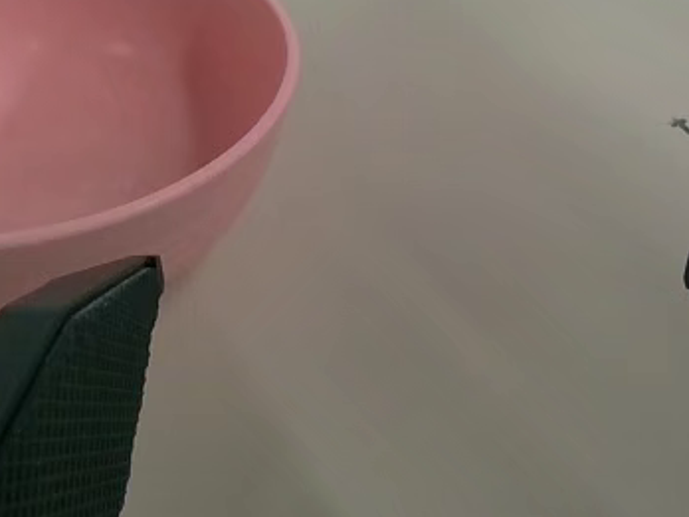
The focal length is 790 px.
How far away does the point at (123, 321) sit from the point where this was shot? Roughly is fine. 0.09 m, roughly.
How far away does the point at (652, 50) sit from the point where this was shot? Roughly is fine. About 0.31 m.
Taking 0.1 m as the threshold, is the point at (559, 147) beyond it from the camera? Yes.
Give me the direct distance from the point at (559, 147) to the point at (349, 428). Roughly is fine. It comes to 0.13 m.
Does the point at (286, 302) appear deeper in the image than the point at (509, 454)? Yes.
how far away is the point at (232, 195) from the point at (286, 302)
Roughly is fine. Estimated: 0.04 m.
